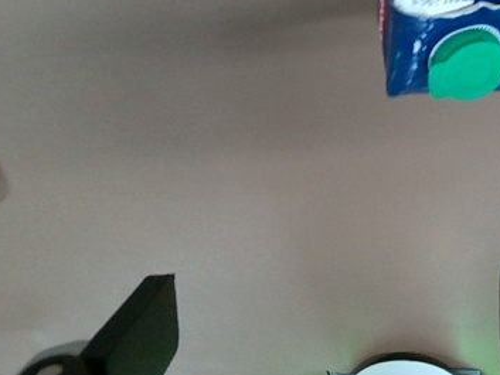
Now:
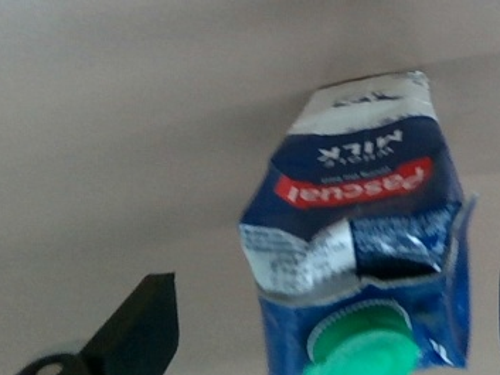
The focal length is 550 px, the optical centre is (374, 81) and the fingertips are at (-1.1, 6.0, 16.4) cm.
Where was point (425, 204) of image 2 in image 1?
out of view
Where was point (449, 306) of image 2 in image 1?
out of view
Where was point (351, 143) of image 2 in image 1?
out of view
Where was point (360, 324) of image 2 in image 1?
[473, 38]
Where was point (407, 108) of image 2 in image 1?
out of view
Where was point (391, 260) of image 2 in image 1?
out of view
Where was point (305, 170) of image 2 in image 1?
out of view
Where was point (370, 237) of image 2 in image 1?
out of view
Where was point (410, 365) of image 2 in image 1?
out of view
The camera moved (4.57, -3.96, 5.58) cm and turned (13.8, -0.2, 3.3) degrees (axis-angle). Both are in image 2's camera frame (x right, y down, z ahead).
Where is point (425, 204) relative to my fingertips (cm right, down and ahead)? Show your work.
Same point in image 1: out of view, so can't triangulate
Depth by eye ≈ 16.8 cm
Right of the camera = (x − centre x) × depth ÷ focal length = (425 − 374) × 16.8 ÷ 550 = 1.6 cm
Down from the camera = (y − centre y) × depth ÷ focal length = (204 − 81) × 16.8 ÷ 550 = 3.8 cm
From the fingertips = (right, down, depth) − fingertips = (1.6, 3.8, 16.8) − (-1.1, 6.0, 16.4) = (2.7, -2.2, 0.4) cm
Would closing now pinch that exact spot? no
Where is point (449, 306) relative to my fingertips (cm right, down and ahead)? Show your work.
Same point in image 1: out of view, so can't triangulate
Depth by eye ≈ 17.5 cm
Right of the camera = (x − centre x) × depth ÷ focal length = (449 − 374) × 17.5 ÷ 550 = 2.4 cm
Down from the camera = (y − centre y) × depth ÷ focal length = (306 − 81) × 17.5 ÷ 550 = 7.2 cm
From the fingertips = (right, down, depth) − fingertips = (2.4, 7.2, 17.5) − (-1.1, 6.0, 16.4) = (3.5, 1.2, 1.1) cm
Would closing now pinch that exact spot? maybe
